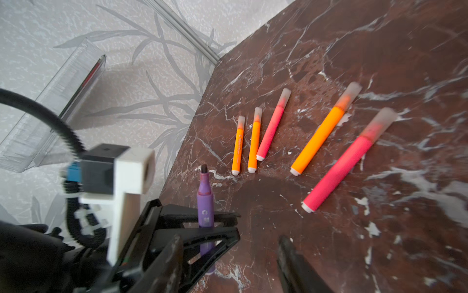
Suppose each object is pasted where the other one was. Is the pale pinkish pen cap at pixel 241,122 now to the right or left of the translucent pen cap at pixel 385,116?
right
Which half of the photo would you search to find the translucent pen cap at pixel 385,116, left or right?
right
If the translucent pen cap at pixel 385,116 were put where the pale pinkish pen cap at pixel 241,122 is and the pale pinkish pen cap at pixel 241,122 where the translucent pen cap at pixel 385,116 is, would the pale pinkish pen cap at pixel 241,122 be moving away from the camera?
no
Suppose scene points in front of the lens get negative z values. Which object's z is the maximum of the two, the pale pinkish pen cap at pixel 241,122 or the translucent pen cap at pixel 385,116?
the translucent pen cap
